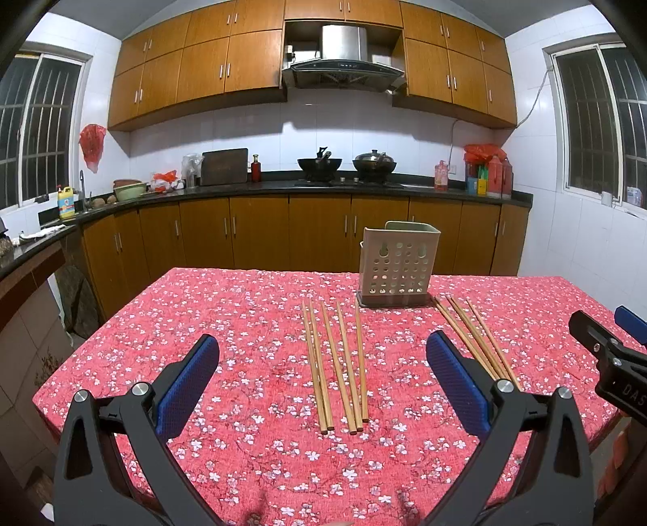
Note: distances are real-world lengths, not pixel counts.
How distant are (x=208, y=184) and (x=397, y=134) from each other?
1658mm

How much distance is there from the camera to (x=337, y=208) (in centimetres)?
150.8

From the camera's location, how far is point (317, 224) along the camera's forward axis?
5.041ft

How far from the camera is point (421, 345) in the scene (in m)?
0.334

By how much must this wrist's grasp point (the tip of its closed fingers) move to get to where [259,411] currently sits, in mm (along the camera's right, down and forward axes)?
(-67, 124, 96)

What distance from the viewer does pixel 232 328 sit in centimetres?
36.9

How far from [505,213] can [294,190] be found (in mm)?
1593

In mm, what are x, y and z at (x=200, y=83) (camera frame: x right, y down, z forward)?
(-903, -1329, 1325)

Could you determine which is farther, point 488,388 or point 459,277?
point 459,277

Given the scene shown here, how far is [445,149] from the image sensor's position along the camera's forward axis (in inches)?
74.94

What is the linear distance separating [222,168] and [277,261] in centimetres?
97.6

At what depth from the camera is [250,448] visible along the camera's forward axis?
18.1cm

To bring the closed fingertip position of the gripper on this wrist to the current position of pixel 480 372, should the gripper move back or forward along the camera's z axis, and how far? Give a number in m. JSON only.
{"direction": "back", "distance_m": 0.056}

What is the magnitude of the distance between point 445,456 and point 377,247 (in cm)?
31.8

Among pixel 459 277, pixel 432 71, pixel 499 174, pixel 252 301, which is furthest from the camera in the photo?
pixel 499 174

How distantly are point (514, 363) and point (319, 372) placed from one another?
0.293 metres

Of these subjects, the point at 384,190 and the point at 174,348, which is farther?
the point at 384,190

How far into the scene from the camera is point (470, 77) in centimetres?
133.9

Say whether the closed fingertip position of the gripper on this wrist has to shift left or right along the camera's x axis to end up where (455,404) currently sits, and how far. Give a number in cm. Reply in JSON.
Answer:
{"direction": "right", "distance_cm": 5.3}

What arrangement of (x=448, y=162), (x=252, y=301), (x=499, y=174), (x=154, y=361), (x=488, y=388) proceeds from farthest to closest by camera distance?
(x=448, y=162) > (x=499, y=174) > (x=252, y=301) > (x=154, y=361) > (x=488, y=388)

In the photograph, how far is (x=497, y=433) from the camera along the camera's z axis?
4.5cm

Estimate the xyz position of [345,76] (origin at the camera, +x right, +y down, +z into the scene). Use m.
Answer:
(0.167, -1.351, 1.436)

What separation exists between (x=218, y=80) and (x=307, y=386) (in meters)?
1.954

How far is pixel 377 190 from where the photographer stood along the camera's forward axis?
1.476 metres

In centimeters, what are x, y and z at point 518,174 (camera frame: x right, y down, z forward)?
(174.4, -78.4, 161.4)

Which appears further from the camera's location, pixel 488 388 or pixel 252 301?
pixel 252 301

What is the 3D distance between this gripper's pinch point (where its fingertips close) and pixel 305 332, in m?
0.250
